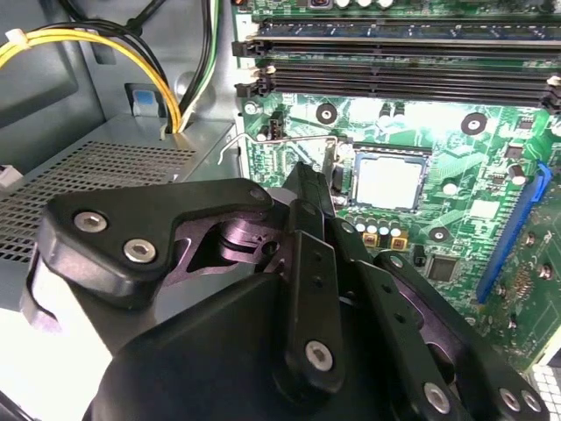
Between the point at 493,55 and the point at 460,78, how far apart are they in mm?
15

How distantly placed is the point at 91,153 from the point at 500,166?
224mm

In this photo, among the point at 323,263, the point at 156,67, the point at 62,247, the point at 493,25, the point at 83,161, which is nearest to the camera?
the point at 62,247

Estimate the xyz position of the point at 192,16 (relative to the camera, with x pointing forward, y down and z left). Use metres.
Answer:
(0.187, -0.105, 0.048)

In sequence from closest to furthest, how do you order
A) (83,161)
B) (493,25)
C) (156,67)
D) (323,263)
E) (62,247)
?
(62,247) → (323,263) → (493,25) → (156,67) → (83,161)

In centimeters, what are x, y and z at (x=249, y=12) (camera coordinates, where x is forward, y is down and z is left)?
(17.0, -9.6, 1.5)

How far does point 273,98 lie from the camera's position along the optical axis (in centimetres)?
19.4

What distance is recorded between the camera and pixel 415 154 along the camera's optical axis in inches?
7.41

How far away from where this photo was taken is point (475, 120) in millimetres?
173

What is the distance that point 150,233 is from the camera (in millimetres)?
77

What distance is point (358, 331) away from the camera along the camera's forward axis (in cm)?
8.6

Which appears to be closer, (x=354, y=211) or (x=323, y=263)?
(x=323, y=263)

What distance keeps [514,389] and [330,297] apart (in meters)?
0.050

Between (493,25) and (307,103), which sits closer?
(493,25)

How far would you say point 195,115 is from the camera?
0.221 meters

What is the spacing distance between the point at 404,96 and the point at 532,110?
0.060m

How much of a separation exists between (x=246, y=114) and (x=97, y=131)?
95 mm

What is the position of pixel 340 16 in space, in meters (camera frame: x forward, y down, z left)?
(0.159, -0.089, -0.028)

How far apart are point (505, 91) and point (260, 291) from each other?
0.494ft

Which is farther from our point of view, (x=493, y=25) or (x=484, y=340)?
(x=493, y=25)

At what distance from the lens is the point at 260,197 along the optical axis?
120 mm

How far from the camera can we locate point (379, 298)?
0.290 ft

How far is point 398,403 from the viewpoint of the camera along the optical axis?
6.6 cm
